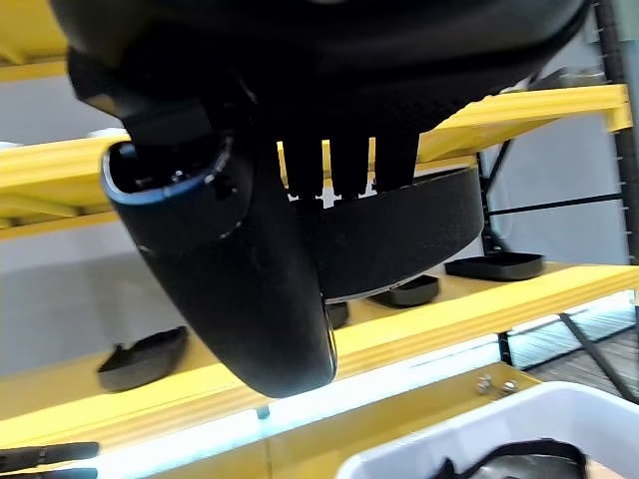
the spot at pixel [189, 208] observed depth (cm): 5.3
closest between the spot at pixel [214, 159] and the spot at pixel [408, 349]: spot at pixel [214, 159]
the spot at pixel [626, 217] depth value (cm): 74.0
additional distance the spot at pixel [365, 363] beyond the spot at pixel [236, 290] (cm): 39.0
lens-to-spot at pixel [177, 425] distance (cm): 40.1
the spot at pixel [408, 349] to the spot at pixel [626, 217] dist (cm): 72.2
